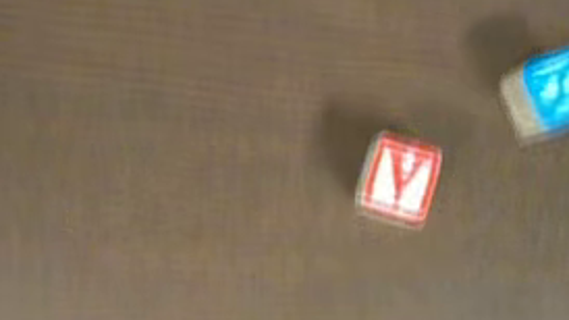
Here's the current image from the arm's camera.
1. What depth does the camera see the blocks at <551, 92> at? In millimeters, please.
about 303 millimeters
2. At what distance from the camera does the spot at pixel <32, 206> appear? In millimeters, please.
about 326 millimeters
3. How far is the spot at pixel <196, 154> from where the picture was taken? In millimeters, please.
about 330 millimeters
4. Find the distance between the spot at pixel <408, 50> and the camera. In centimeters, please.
about 33.6 centimeters
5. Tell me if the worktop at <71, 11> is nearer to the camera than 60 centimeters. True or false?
true
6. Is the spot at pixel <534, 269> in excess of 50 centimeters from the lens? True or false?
false
